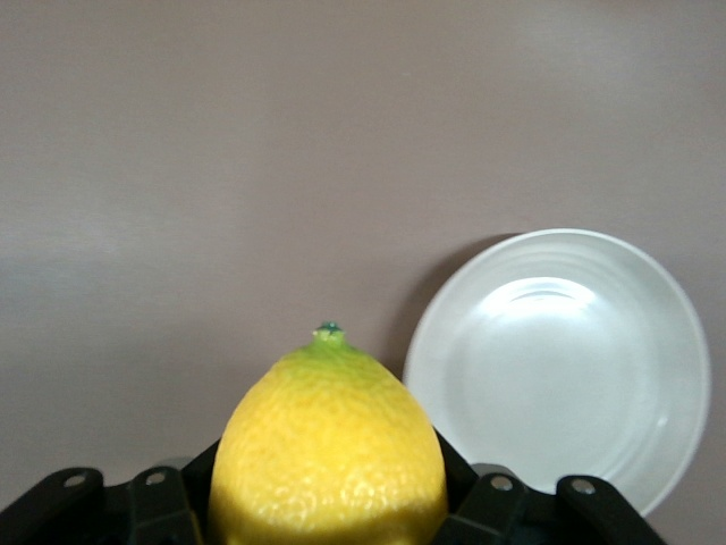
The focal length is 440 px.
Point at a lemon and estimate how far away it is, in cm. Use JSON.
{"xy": [329, 459], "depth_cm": 9.5}
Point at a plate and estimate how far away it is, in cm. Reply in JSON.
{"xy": [558, 363], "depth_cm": 28.7}
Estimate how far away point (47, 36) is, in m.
0.252
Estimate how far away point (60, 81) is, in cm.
25.3
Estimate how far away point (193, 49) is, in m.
0.262
